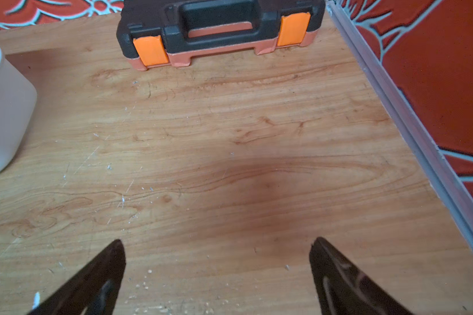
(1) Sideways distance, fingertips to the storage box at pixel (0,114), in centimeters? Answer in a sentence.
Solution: Seen from the wrist camera, the storage box at pixel (0,114) is offset from the fingertips by 24.6 cm to the left.
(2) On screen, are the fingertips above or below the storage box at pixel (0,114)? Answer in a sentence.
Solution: In the 2D image, the fingertips are below the storage box at pixel (0,114).
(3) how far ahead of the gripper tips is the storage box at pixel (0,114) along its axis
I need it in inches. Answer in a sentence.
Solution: Along the tool axis, the storage box at pixel (0,114) sits beyond the tool tip by 5.5 in.
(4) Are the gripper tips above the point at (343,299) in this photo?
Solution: Yes.
